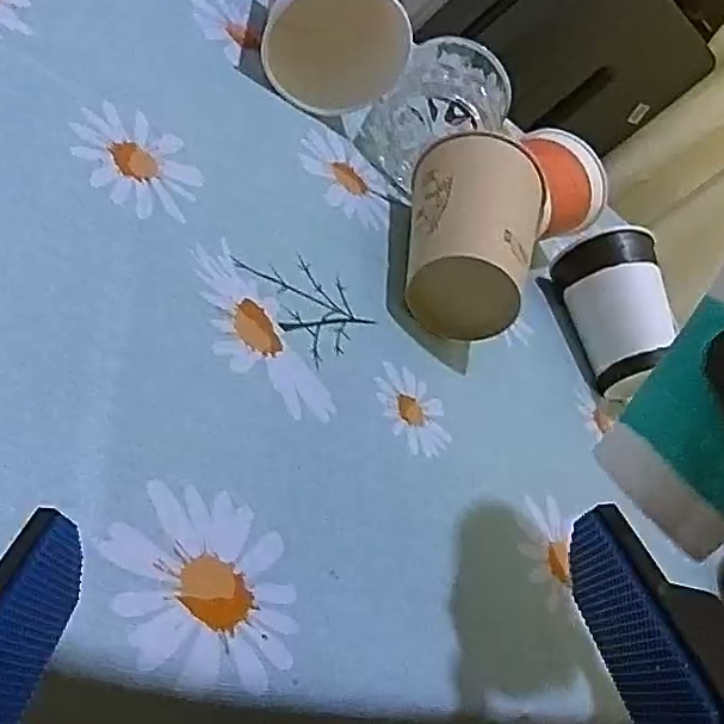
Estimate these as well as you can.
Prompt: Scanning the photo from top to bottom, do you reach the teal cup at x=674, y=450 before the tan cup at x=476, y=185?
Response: No

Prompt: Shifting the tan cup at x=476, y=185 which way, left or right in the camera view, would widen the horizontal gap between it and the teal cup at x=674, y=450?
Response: Left

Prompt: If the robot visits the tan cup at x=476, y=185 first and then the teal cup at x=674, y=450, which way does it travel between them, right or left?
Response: Right

